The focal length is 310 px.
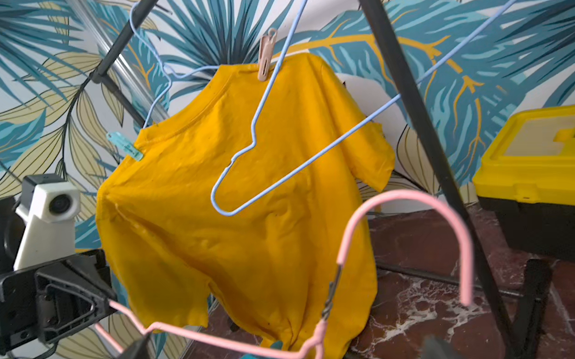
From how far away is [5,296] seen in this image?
263mm

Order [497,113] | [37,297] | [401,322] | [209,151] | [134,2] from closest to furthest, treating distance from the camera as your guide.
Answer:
[37,297] < [209,151] < [401,322] < [497,113] < [134,2]

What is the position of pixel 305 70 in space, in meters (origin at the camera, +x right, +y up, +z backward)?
(0.028, 0.159, -0.483)

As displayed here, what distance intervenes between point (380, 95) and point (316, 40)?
0.177 m

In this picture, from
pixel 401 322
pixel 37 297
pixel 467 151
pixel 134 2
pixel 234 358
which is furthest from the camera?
pixel 134 2

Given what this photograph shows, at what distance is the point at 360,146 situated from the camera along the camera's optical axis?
0.519m

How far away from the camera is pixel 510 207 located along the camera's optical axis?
0.477 meters

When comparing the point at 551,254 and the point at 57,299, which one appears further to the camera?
the point at 551,254

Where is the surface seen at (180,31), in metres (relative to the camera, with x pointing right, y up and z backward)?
(-0.278, 0.358, -0.796)

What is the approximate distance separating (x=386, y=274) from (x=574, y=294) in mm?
294

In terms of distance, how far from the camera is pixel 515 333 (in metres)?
0.429

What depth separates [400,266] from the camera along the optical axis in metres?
0.654

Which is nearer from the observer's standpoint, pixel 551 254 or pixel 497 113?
pixel 551 254

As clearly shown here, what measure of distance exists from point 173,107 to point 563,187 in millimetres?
925

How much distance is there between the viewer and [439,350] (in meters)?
0.086

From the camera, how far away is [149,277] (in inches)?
19.98

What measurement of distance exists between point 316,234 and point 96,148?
2.094ft

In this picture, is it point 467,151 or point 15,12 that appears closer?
point 467,151

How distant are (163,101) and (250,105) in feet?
1.932

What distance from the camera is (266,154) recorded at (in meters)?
0.512

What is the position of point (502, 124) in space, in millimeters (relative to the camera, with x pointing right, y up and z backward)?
(417, 100, -603)

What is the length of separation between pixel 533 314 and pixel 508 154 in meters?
0.214

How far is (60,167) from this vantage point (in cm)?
75.4
